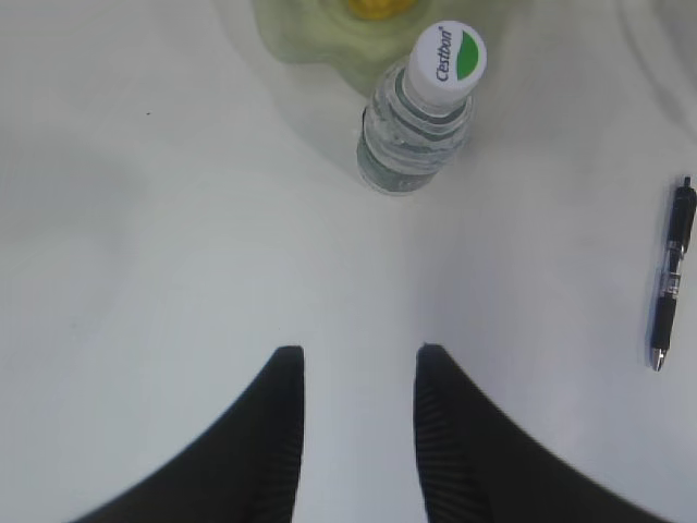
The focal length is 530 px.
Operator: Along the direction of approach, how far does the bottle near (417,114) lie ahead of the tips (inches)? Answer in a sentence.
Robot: Only counting the approach direction, the bottle near (417,114) is forward of the fingertip plane by 6.6 inches.
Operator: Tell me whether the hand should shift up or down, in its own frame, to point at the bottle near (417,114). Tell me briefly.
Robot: Shift up.
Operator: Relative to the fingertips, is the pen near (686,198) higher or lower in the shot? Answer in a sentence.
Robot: In the shot, the pen near (686,198) appears higher than the fingertips.
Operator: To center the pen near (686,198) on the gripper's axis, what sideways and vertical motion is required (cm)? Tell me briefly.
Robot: You'd move 24.8 centimetres right and 3.8 centimetres down.
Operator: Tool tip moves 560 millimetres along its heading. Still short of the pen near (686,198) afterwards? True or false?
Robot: False
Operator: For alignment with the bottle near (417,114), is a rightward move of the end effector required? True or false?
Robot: True
